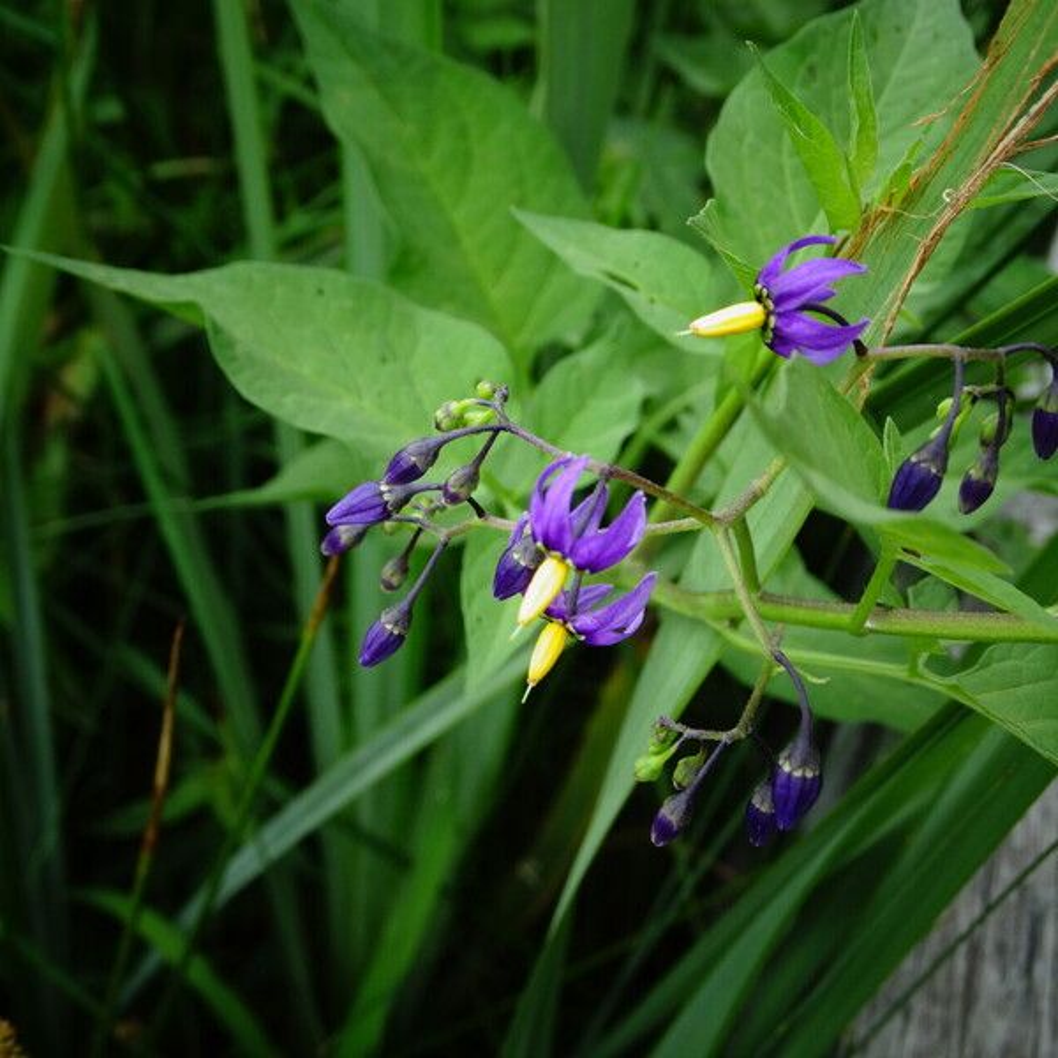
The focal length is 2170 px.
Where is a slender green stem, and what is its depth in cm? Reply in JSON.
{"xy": [247, 796], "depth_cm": 24.8}
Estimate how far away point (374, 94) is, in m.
0.243
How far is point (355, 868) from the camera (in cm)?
30.2
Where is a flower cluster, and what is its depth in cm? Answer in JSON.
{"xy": [526, 552], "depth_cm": 17.9}
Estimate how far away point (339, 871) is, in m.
0.303
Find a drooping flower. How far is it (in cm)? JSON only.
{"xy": [792, 307], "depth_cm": 17.5}
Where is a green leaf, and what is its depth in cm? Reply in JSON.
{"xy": [321, 344], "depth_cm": 22.5}
